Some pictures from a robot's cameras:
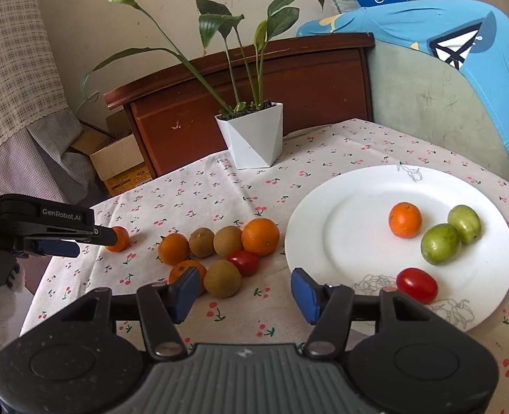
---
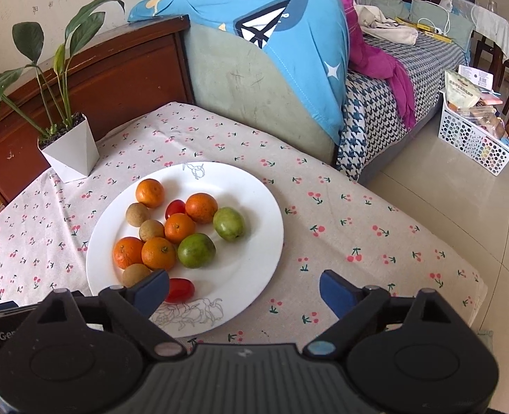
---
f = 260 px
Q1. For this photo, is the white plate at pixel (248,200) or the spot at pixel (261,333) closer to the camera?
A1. the spot at pixel (261,333)

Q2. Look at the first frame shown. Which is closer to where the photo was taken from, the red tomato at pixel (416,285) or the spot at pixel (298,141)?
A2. the red tomato at pixel (416,285)

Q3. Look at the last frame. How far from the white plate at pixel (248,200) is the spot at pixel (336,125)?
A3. 0.184 metres

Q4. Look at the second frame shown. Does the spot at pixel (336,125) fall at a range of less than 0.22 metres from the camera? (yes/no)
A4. no

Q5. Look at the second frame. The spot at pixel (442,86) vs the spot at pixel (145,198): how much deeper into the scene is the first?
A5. 0.523 metres

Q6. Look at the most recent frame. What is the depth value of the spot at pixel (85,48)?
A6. 0.306 metres

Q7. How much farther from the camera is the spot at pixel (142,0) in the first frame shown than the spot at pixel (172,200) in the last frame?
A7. 0.265 metres

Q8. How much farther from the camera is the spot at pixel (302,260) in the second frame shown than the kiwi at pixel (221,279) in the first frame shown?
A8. 0.048 metres

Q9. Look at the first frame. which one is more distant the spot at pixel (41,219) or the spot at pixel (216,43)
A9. the spot at pixel (216,43)

